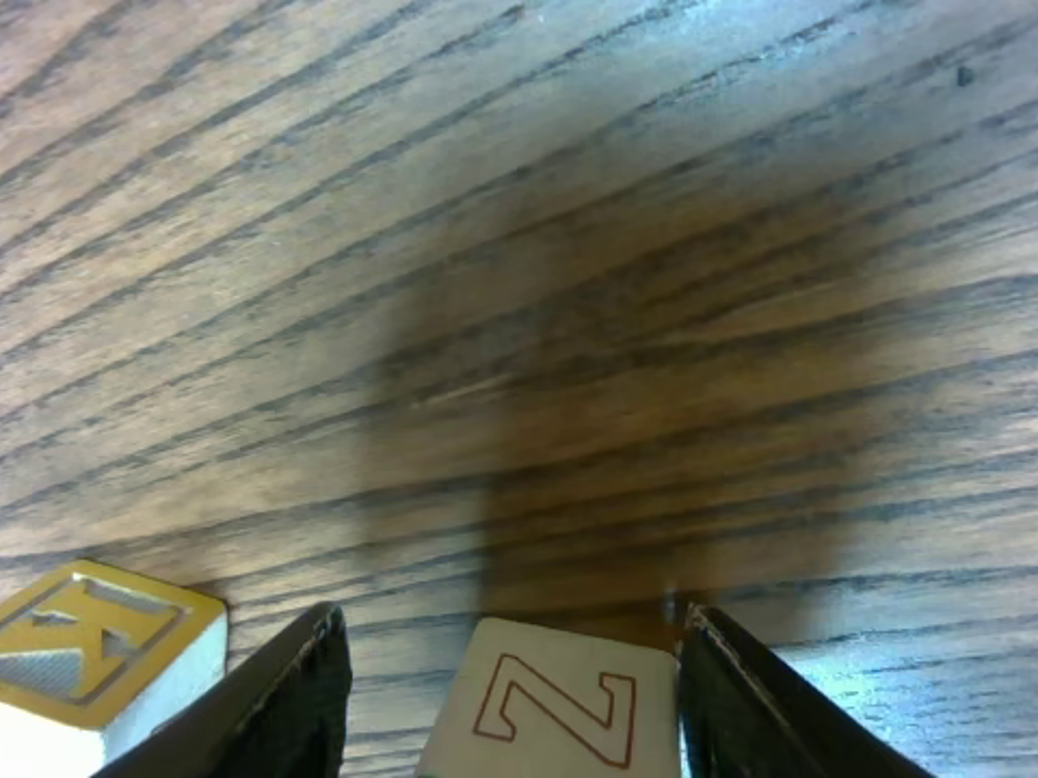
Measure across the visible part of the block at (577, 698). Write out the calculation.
Actual size ≈ 2.9 cm
Endpoints: (448, 698), (673, 698)
Apparent size = 673 - 448 = 225 px
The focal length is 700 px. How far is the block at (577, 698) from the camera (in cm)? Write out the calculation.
Depth = focal length × actual size / apparent size = 700 × 2.9 / 225 = 9.0 cm
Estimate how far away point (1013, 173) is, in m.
0.076
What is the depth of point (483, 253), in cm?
9.0
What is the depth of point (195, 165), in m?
0.096
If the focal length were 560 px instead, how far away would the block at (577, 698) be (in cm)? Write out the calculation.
Depth = focal length × actual size / apparent size = 560 × 2.9 / 225 = 7.2 cm
